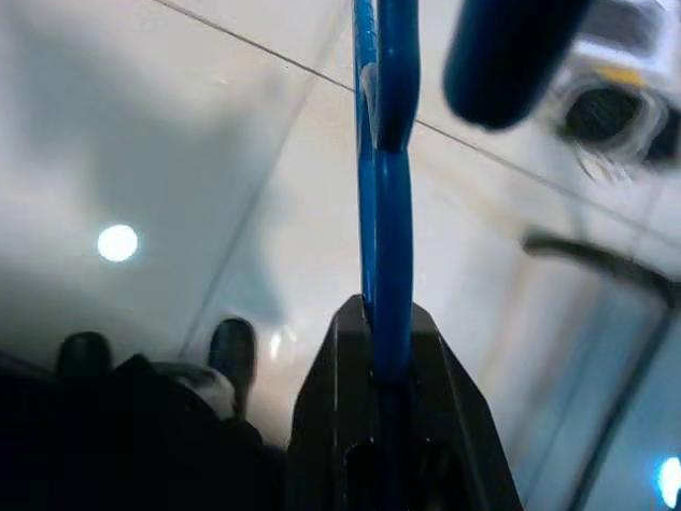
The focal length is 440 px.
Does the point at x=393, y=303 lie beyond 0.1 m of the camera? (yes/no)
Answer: no
